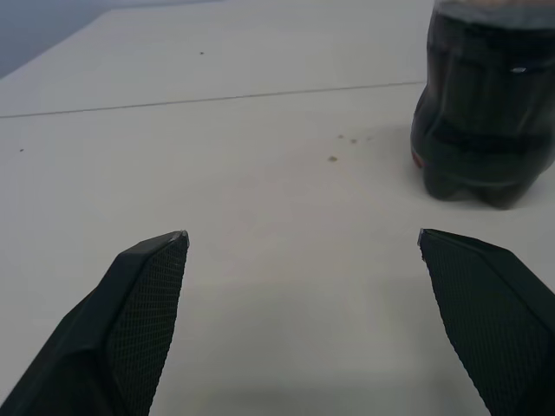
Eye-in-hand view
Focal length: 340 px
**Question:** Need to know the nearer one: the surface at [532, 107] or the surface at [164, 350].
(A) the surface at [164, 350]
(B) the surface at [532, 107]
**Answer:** (A)

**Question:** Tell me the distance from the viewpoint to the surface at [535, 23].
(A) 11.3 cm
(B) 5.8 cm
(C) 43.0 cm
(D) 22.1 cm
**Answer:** (A)

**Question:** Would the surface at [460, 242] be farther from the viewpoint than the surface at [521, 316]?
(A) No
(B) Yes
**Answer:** (B)

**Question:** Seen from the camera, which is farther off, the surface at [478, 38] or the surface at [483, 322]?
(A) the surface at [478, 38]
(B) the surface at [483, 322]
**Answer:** (A)

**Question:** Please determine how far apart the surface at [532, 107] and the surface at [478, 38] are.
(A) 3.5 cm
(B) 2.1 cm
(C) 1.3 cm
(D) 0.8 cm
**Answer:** (A)

